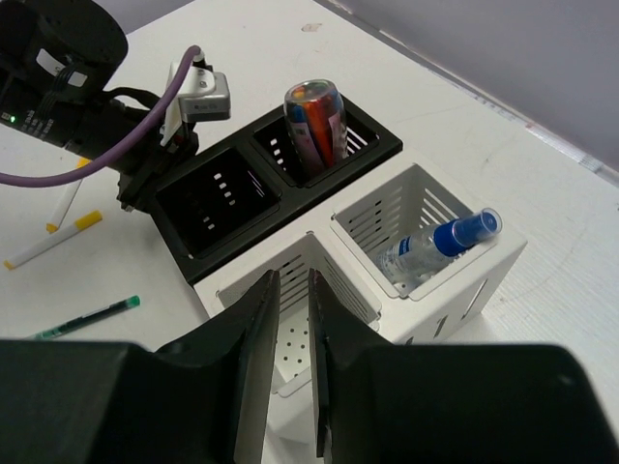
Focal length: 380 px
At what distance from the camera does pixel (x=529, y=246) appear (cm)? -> 36.4 centimetres.
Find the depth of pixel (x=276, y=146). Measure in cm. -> 33.8 centimetres.
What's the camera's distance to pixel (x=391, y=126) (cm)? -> 47.6 centimetres.
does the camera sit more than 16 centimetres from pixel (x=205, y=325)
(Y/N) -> N.
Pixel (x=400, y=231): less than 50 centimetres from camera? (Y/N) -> Y.
